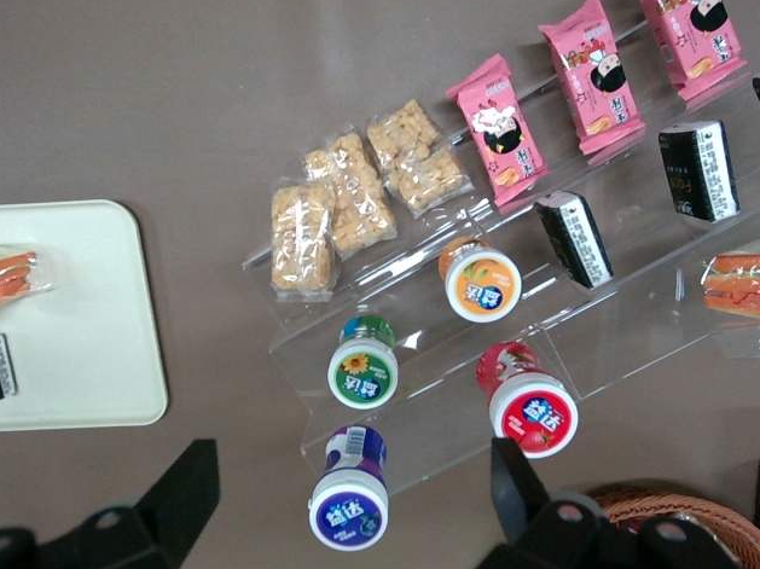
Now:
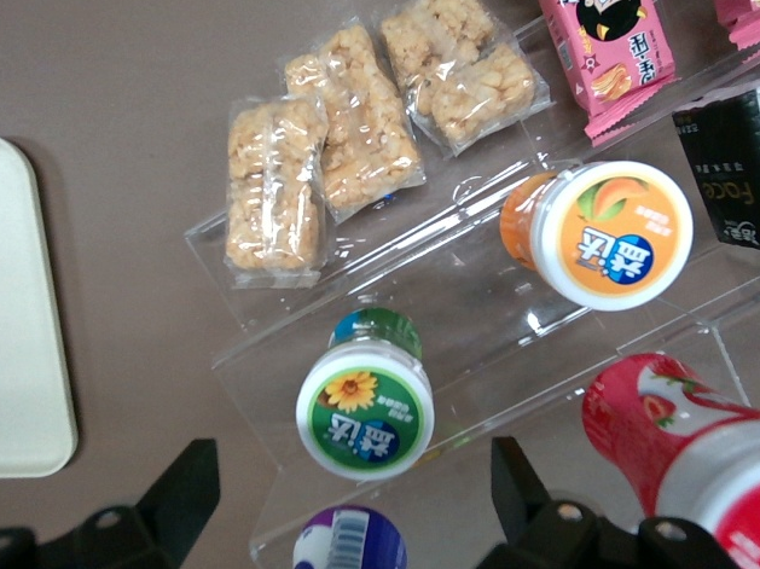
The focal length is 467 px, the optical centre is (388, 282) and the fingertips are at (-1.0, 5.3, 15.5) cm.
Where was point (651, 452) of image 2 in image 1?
[492, 388]
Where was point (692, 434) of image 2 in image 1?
[505, 379]
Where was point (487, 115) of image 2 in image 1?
[433, 195]
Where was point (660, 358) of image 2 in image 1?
[513, 344]
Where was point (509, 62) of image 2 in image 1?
[446, 162]
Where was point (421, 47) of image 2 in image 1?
[392, 149]
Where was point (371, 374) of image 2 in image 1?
[366, 355]
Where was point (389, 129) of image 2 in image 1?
[373, 203]
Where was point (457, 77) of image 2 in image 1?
[414, 170]
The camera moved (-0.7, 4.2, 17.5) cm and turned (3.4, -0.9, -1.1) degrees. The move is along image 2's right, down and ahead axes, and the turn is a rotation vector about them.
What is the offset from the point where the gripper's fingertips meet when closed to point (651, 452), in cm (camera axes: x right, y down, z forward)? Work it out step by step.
In image 1: (492, 388)
Lens distortion: small
With the camera's turn undone = (492, 388) rotated by (-3.4, 0.9, 1.1) degrees = (499, 420)
Disparity in x = 499 − 651 = -152 px
Pixels from centre = 499 − 388 = 111 px
Depth = (focal length × move right − pixels from centre × move ahead) ÷ disparity = (467 × (-0.7) − 111 × 17.5) ÷ (-152) = (-326.9 − 1942.5) ÷ (-152) = -2269.4 ÷ (-152) = 14.9 cm
Right of the camera = (x − centre x) × depth ÷ focal length = (651 − 388) × 14.9 ÷ 467 = 8.4 cm
Down from the camera = (y − centre y) × depth ÷ focal length = (452 − 282) × 14.9 ÷ 467 = 5.4 cm
Offset = (right, down, depth) − fingertips = (8.4, 5.4, 14.9) − (-1.0, 5.3, 15.5) = (9.4, 0.1, -0.6) cm
Between the fingers? no
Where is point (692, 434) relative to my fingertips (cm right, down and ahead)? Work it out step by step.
In image 1: (505, 379)
Lens distortion: small
With the camera's turn undone = (505, 379) rotated by (-3.4, 0.9, 1.1) degrees = (512, 411)
Disparity in x = 512 − 692 = -180 px
Pixels from centre = 512 − 388 = 124 px
Depth = (focal length × move right − pixels from centre × move ahead) ÷ disparity = (467 × (-0.7) − 124 × 17.5) ÷ (-180) = (-326.9 − 2170) ÷ (-180) = -2496.9 ÷ (-180) = 13.9 cm
Right of the camera ≈ 9.2 cm
Down from the camera ≈ 4.6 cm
Offset = (right, down, depth) − fingertips = (9.2, 4.6, 13.9) − (-1.0, 5.3, 15.5) = (10.2, -0.7, -1.6) cm
Between the fingers? no
